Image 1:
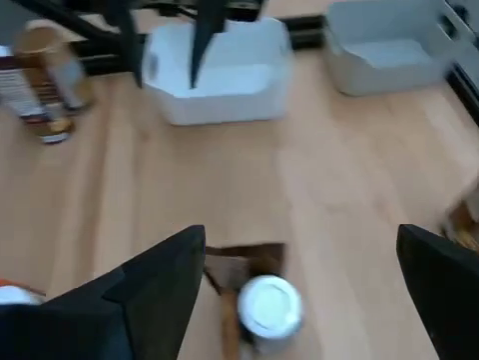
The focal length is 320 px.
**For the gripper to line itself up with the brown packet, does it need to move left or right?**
left

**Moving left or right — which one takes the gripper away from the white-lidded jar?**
right

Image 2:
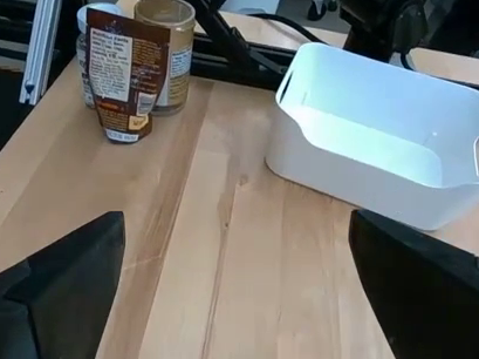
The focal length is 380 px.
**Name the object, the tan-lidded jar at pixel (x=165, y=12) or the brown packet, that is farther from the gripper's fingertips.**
tan-lidded jar

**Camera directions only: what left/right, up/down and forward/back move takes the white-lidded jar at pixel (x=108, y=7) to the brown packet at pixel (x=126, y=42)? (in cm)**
2 right, 4 down, 2 back

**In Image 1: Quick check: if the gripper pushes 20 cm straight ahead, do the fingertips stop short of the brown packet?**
no

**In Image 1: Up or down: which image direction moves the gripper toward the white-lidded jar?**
down

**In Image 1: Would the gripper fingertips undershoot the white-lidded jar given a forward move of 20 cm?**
no

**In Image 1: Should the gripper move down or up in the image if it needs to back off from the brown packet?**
up

